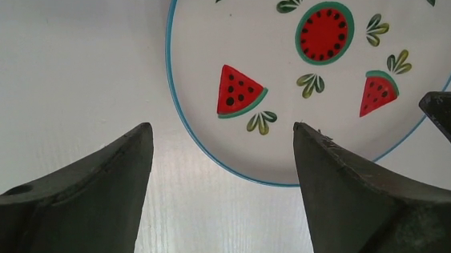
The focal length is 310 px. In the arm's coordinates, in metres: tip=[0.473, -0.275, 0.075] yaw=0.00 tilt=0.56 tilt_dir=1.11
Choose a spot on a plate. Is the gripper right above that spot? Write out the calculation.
Plate: pixel (321, 12)
Where the gripper would land: (202, 93)
Offset right in the image ≈ 0.076 m
Offset up in the image ≈ 0.046 m
Image right, in the arm's axes = (cos(yaw), sin(yaw)) = (cos(0.00), sin(0.00)) = (1.000, 0.000)
Image up, in the arm's axes = (-sin(yaw), cos(yaw)) = (0.000, 1.000)
Move = offset right × image right + offset up × image up = 0.076 × (1.000, 0.000) + 0.046 × (0.000, 1.000) = (0.076, 0.046) m
Target = tip + move = (0.473, -0.275) + (0.076, 0.046) = (0.549, -0.229) m
Length of the move = √(0.076² + 0.046²) = 0.089 m
Lined up (within 0.02 m)? 0.089 ≥ 0.02, so no
